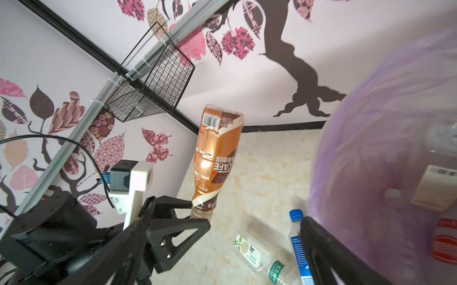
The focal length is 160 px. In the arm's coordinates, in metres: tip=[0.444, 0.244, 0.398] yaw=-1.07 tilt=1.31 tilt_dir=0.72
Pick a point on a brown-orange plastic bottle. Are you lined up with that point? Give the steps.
Brown-orange plastic bottle: at (217, 158)
Where the gripper would land if it went straight down: (339, 276)
Gap right in the picture: about -0.038 m
Gap up in the picture: about 0.088 m
Picture right, in the arm's axes = (cos(yaw), sin(yaw)) = (cos(-1.07), sin(-1.07)) = (0.480, -0.877)
Picture up, in the arm's axes = (-sin(yaw), cos(yaw)) = (0.877, 0.480)
Move = gap right * picture right + gap up * picture up = -0.038 * (0.480, -0.877) + 0.088 * (0.877, 0.480) = (0.059, 0.076) m
New position = tip + move = (0.444, 0.244) + (0.059, 0.076) = (0.503, 0.320) m
Length of the move = sqrt(0.059^2 + 0.076^2) = 0.096 m
Lined up (within 0.02 m)? 0.096 >= 0.02, so no
